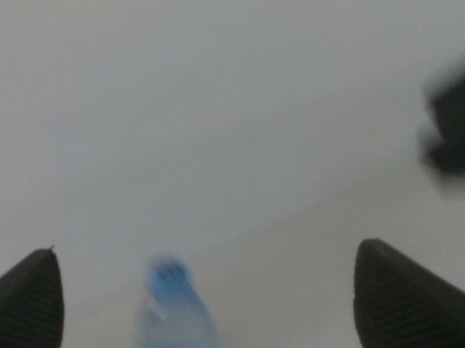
How far is the bottle from the end effector fingertips? Report lengths in cm. Reply in plain English.
Something like 44.9 cm.
